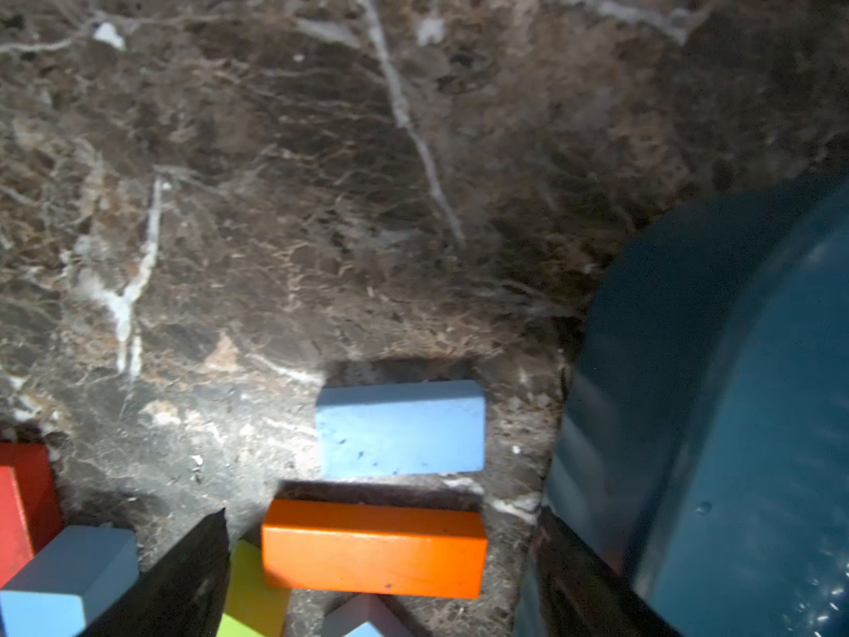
- Is the short blue bar near [400, 430] misaligned with the gripper's forward direction by a distance of more than 2 centimetres?
- no
- Measured directly from the gripper's fingertips, is the long orange block near [372, 549] more than 2 centimetres away?
- yes
